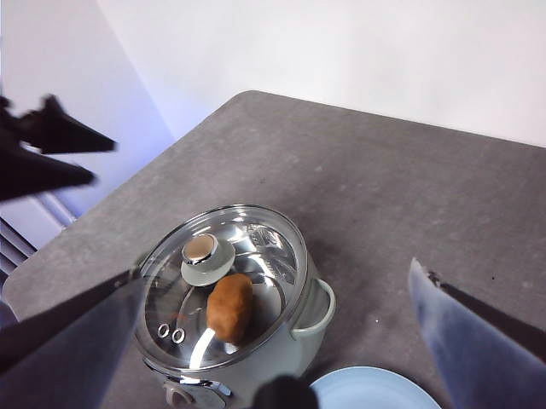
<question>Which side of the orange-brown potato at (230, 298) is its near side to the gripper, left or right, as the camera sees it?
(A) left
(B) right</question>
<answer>(B)</answer>
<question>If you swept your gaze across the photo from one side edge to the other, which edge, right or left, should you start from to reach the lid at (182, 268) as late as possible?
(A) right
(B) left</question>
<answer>(A)</answer>
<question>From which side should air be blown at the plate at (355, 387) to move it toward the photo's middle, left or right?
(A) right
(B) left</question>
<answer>(A)</answer>
